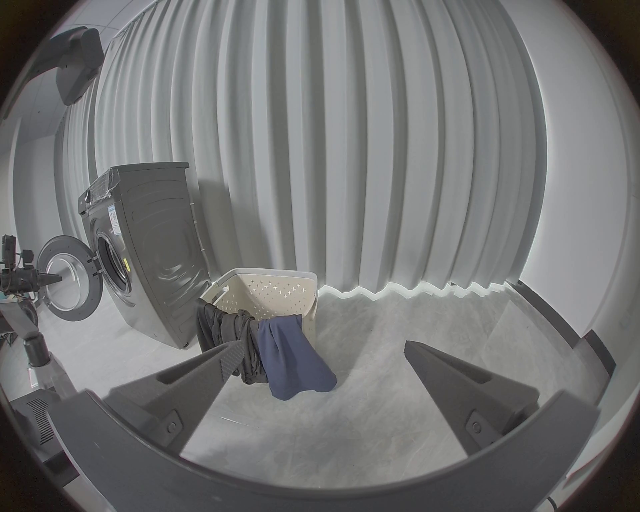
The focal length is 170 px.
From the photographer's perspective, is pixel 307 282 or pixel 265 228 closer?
pixel 307 282

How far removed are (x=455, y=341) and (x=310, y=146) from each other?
1155 millimetres

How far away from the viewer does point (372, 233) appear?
0.885 metres

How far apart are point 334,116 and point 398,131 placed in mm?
304

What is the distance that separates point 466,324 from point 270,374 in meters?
0.990

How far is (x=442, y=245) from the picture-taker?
0.872m

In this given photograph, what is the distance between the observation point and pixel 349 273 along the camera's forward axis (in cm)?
96.3

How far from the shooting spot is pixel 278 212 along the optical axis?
2.811ft

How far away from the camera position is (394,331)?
0.777 metres

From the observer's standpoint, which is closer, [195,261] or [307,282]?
[307,282]

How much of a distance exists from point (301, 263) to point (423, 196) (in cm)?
73.6

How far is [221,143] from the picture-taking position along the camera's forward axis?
28.49 inches

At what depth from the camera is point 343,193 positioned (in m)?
0.792

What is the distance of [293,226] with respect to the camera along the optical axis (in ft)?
3.021

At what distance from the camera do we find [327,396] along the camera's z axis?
1.685 feet

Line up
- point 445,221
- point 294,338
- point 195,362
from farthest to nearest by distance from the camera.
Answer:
1. point 445,221
2. point 294,338
3. point 195,362

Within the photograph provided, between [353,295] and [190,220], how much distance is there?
1007 mm

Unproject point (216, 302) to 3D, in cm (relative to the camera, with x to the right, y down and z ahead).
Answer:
(-38.5, 17.4, 57.2)

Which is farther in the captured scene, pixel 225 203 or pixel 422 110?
pixel 225 203

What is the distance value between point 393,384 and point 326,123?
115.7 cm

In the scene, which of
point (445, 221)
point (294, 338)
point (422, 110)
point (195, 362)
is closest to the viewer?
point (195, 362)

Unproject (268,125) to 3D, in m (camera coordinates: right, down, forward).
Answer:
(-0.238, -0.604, 0.670)

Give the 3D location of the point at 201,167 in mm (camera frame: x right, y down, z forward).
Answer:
(-645, -478, 765)
